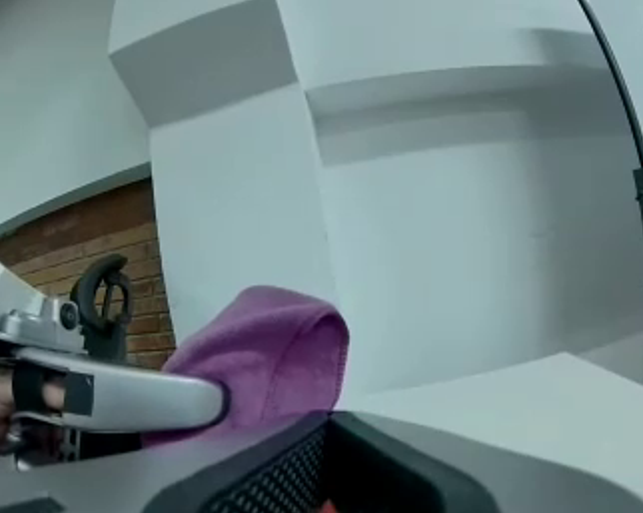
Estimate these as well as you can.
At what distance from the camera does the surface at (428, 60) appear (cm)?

Around 62.3 centimetres

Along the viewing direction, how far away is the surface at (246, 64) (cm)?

Around 58.8 centimetres

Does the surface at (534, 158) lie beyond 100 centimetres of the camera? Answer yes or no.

No

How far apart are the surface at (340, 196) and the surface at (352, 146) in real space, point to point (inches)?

Around 5.6 inches

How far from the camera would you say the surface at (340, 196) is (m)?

Around 0.793 metres

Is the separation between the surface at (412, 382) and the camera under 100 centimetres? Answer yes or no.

Yes

